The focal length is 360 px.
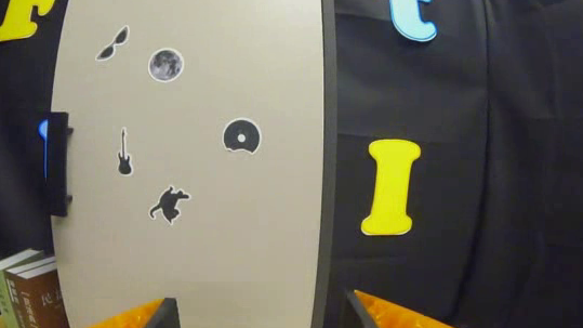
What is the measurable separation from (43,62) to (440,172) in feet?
3.893

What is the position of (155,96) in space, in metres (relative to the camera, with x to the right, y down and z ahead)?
(-0.144, -0.080, 0.341)

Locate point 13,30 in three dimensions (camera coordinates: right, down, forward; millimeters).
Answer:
(-808, -436, 704)

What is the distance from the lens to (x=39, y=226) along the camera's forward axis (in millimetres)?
745

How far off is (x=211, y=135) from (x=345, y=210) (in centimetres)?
65.1

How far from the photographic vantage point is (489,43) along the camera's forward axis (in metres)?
0.954

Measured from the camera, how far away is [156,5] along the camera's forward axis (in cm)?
33.4

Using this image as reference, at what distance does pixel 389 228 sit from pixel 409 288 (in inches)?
9.94

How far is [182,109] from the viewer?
13.68 inches

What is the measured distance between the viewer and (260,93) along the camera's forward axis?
0.364m

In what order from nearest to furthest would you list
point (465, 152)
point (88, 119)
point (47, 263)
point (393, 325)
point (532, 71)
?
point (393, 325)
point (88, 119)
point (47, 263)
point (532, 71)
point (465, 152)

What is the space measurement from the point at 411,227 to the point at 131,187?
84.4 centimetres

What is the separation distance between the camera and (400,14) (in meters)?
0.918

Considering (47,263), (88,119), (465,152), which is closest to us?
(88,119)

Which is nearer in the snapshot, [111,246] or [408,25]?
[111,246]

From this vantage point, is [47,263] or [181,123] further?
[47,263]

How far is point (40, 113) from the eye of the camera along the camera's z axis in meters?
0.732

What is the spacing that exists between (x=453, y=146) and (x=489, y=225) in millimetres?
314

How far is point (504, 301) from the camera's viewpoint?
856mm

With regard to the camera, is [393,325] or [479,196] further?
[479,196]

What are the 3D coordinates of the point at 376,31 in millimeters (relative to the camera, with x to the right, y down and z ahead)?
(255, -423, 913)

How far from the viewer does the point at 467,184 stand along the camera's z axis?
3.241ft

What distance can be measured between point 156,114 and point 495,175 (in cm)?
100.3
